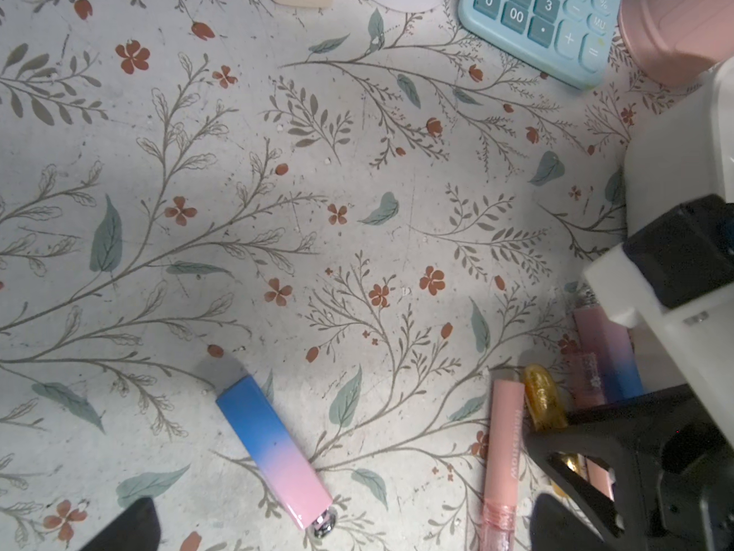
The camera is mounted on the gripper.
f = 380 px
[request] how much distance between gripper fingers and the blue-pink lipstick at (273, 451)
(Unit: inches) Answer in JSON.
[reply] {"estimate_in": 3.2}
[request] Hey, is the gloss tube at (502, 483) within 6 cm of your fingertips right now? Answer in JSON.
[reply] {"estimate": false}
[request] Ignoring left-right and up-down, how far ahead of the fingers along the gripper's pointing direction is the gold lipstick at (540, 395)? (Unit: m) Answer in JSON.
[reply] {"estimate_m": 0.110}
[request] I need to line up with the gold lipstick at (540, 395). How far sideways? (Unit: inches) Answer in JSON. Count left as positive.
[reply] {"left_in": -4.6}
